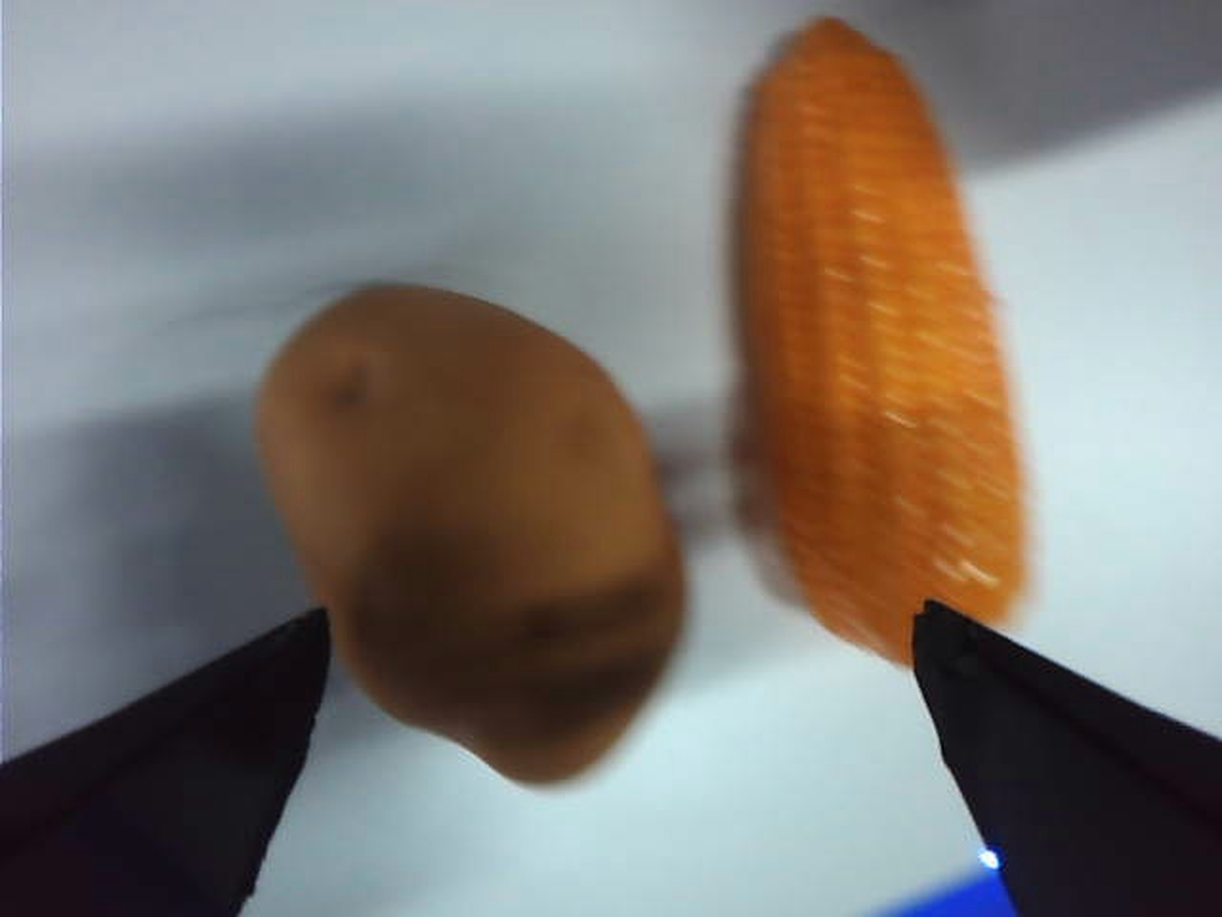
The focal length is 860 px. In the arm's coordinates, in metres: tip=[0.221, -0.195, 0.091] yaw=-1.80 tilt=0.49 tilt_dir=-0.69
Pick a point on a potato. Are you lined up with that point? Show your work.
Potato: at (480, 526)
Going straight down, the gripper lands at: (597, 620)
Gap right in the picture ≈ -0.021 m
Gap up in the picture ≈ 0.017 m
Picture right, in the arm's axes = (cos(yaw), sin(yaw)) = (cos(-1.80), sin(-1.80)) = (-0.227, -0.974)
Picture up, in the arm's axes = (-sin(yaw), cos(yaw)) = (0.974, -0.227)
Move = gap right * picture right + gap up * picture up = -0.021 * (-0.227, -0.974) + 0.017 * (0.974, -0.227) = (0.021, 0.017) m
Goal = tip + move = (0.221, -0.195) + (0.021, 0.017) = (0.242, -0.178) m
Distance to move = sqrt(0.021^2 + 0.017^2) = 0.027 m
Lined up (within 0.02 m)? 0.027 >= 0.02, so no
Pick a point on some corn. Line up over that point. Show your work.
Corn: at (881, 383)
Going straight down, the gripper lands at: (597, 620)
Gap right in the picture ≈ 0.061 m
Gap up in the picture ≈ 0.045 m
Picture right, in the arm's axes = (cos(yaw), sin(yaw)) = (cos(-1.80), sin(-1.80)) = (-0.227, -0.974)
Picture up, in the arm's axes = (-sin(yaw), cos(yaw)) = (0.974, -0.227)
Move = gap right * picture right + gap up * picture up = 0.061 * (-0.227, -0.974) + 0.045 * (0.974, -0.227) = (0.030, -0.070) m
Goal = tip + move = (0.221, -0.195) + (0.030, -0.070) = (0.251, -0.265) m
Distance to move = sqrt(0.030^2 + (-0.070)^2) = 0.076 m
Lined up before moving (within 0.02 m)? 0.076 >= 0.02, so no
